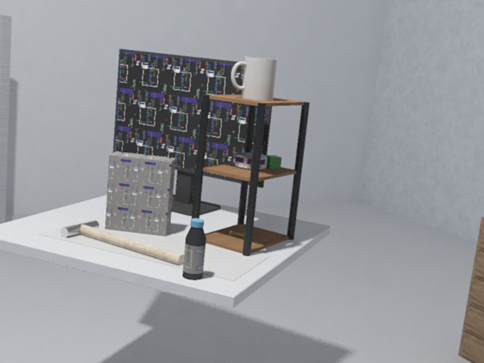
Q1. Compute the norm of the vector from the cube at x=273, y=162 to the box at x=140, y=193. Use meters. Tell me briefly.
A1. About 0.36m apart.

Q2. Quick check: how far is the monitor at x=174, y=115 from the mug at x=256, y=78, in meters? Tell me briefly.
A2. They're about 0.49m apart.

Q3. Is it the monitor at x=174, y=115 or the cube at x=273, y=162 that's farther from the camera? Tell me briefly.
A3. That's the monitor.

